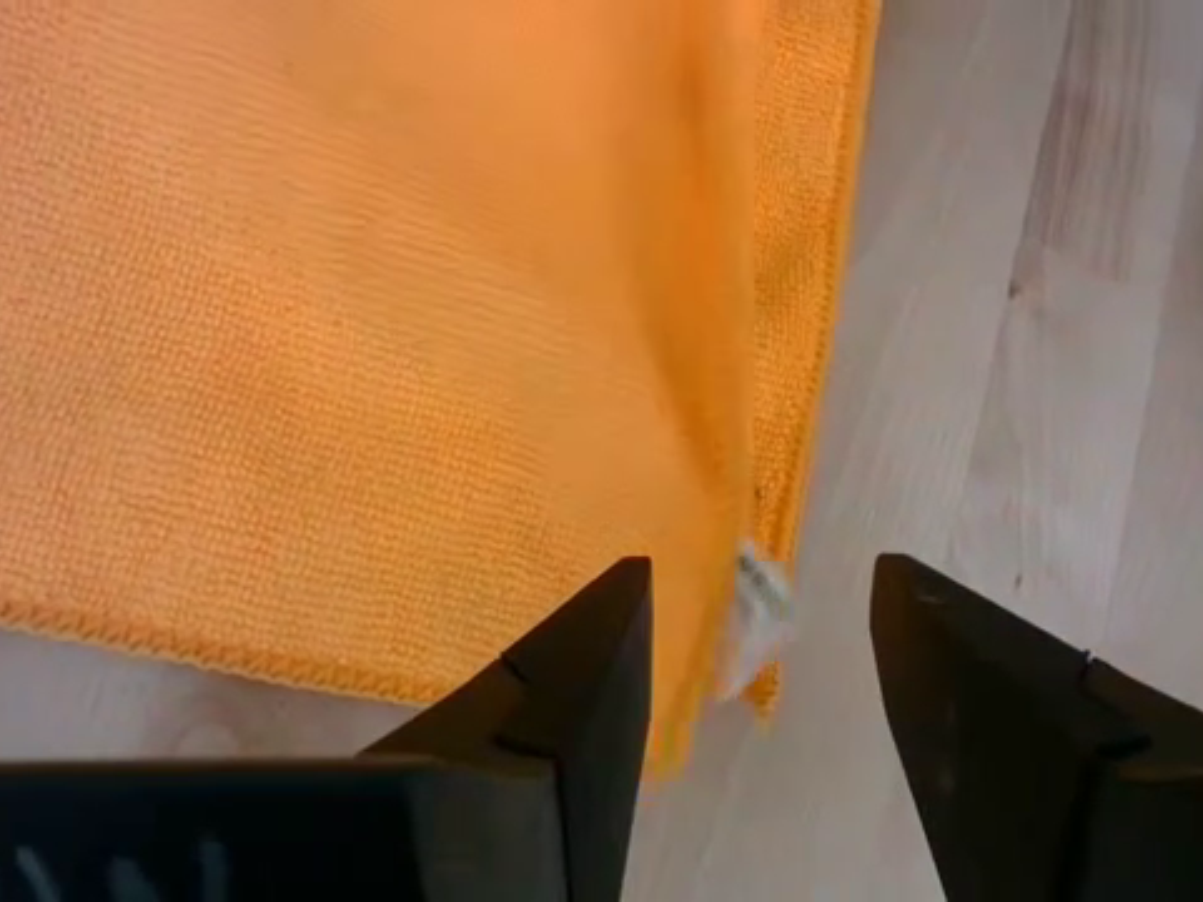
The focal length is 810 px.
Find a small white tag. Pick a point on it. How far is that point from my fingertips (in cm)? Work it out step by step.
Where the fingertips would meet: at (756, 600), depth: about 11.0 cm
Small white tag: at (748, 602), depth: about 16.4 cm
Forward = object depth - fingertip depth = 16.4 - 11.0 = 5.4 cm
Right of the fingertips: about 0.3 cm
Down from the fingertips: about 1.0 cm
Straight-line distance = sqrt(forward^2 + right^2 + down^2) = sqrt(5.4^2 + 0.3^2 + 1.0^2) = 5.5 cm
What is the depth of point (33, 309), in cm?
13.3
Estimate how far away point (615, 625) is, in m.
0.08
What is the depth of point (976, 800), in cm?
7.5
